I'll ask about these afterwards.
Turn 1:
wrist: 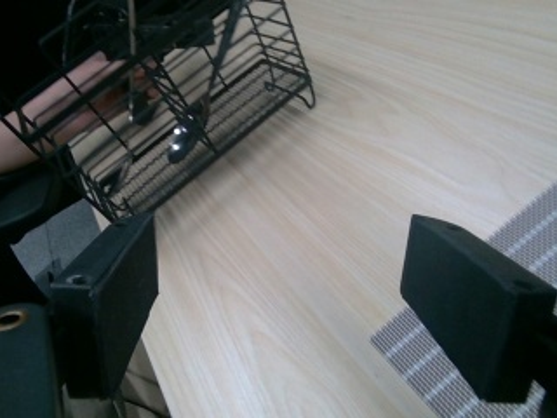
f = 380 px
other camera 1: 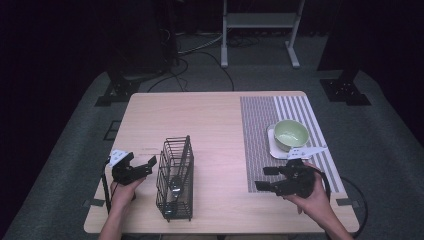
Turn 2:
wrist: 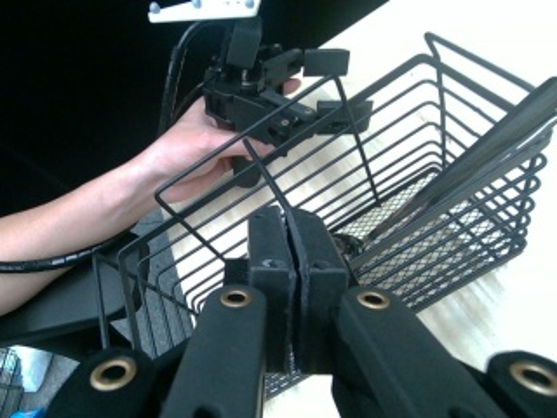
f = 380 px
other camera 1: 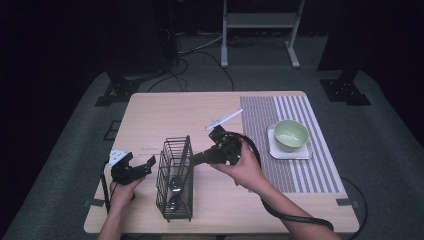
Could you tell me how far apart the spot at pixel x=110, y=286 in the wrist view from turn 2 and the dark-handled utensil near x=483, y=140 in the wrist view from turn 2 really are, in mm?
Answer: approx. 298 millimetres
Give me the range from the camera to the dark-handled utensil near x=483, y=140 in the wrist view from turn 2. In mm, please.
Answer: approx. 164 millimetres
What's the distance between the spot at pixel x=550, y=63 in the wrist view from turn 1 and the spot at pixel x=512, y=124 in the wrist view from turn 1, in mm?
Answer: approx. 62 millimetres
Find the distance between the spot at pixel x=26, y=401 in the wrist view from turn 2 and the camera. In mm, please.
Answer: approx. 1075 millimetres
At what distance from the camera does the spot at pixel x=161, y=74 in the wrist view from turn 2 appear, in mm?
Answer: approx. 1013 millimetres
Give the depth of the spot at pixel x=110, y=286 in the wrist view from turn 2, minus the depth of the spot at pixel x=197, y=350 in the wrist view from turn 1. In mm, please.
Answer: 83 millimetres
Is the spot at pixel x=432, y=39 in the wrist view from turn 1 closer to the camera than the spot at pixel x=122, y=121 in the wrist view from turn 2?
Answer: yes
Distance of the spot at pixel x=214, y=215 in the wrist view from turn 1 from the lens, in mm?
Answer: approx. 309 millimetres
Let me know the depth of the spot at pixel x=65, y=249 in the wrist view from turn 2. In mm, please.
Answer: approx. 320 millimetres
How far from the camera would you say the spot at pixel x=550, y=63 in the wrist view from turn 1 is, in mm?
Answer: approx. 282 millimetres
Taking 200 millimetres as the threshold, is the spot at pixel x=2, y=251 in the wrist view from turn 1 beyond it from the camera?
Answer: yes
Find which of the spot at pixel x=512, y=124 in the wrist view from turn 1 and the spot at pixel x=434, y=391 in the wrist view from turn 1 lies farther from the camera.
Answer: the spot at pixel x=512, y=124 in the wrist view from turn 1
